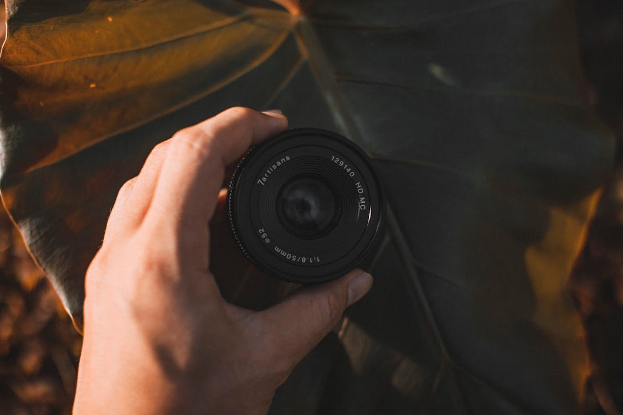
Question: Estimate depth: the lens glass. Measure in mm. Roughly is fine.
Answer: 298 millimeters

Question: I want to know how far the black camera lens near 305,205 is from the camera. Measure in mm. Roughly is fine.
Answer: 298 millimeters

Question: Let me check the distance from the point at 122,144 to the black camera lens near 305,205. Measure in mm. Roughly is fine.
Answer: 84 millimeters

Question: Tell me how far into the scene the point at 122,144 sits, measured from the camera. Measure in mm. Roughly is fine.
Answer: 326 millimeters

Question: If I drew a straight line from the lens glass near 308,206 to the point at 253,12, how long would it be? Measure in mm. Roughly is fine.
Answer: 96 millimeters

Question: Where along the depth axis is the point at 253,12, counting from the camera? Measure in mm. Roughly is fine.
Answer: 340 millimeters

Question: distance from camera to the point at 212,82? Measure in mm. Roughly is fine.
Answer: 334 millimeters

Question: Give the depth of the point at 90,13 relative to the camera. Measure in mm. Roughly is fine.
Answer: 316 millimeters

